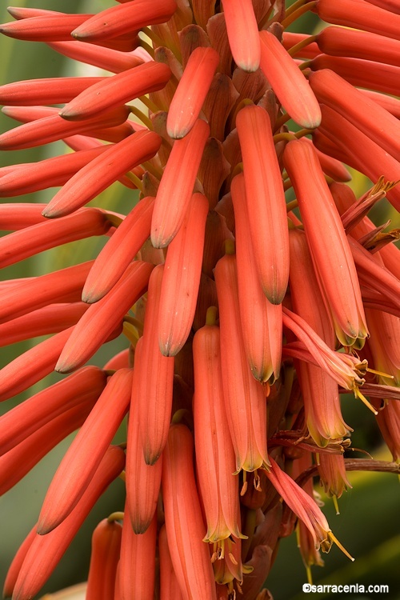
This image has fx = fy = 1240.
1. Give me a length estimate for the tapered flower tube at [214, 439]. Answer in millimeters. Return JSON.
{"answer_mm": 39}
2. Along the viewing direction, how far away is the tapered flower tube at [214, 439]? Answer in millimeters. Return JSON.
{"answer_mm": 197}
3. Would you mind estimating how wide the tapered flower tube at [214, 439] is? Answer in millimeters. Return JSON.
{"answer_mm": 5}
